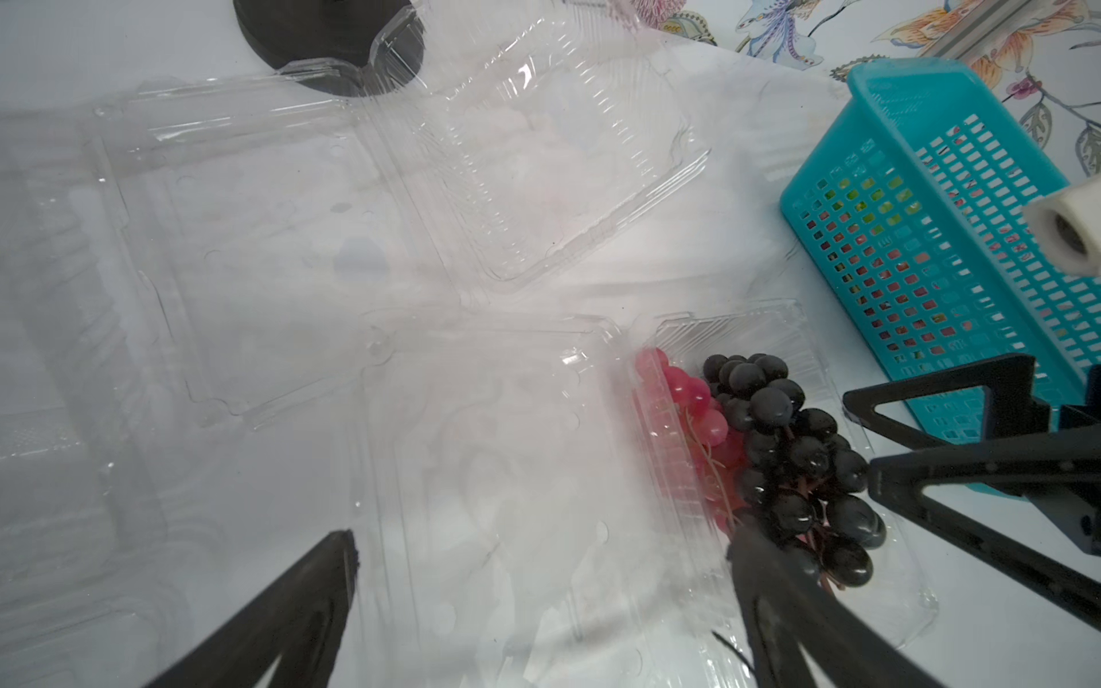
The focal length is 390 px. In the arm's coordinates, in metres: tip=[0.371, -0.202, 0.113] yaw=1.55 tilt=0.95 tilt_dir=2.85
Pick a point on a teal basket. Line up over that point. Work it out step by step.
Teal basket: pixel (908, 194)
Spot straight below the gripper: (472, 539)
Offset right in the picture ≈ 0.271 m
Offset up in the picture ≈ 0.200 m
Picture right, in the arm's axes = (cos(yaw), sin(yaw)) = (cos(1.55), sin(1.55)) = (0.021, 1.000)
Picture up, in the arm's axes = (-sin(yaw), cos(yaw)) = (-1.000, 0.021)
Move = offset right × picture right + offset up × picture up = 0.271 × (0.021, 1.000) + 0.200 × (-1.000, 0.021) = (-0.194, 0.275) m
New position = tip + move = (0.371, -0.202) + (-0.194, 0.275) = (0.177, 0.073) m
Length of the move = √((-0.194)² + 0.275²) = 0.337 m
Lined up before moving (within 0.02 m)? 0.337 ≥ 0.02, so no
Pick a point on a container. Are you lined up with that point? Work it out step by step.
Container: pixel (892, 603)
Spot straight below the gripper: (472, 539)
Offset right in the picture ≈ 0.278 m
Offset up in the picture ≈ -0.039 m
Picture right, in the arm's axes = (cos(yaw), sin(yaw)) = (cos(1.55), sin(1.55)) = (0.021, 1.000)
Picture up, in the arm's axes = (-sin(yaw), cos(yaw)) = (-1.000, 0.021)
Move = offset right × picture right + offset up × picture up = 0.278 × (0.021, 1.000) + (-0.039) × (-1.000, 0.021) = (0.045, 0.277) m
New position = tip + move = (0.371, -0.202) + (0.045, 0.277) = (0.416, 0.075) m
Length of the move = √(0.045² + 0.277²) = 0.281 m
Lined up (within 0.02 m)? 0.281 ≥ 0.02, so no
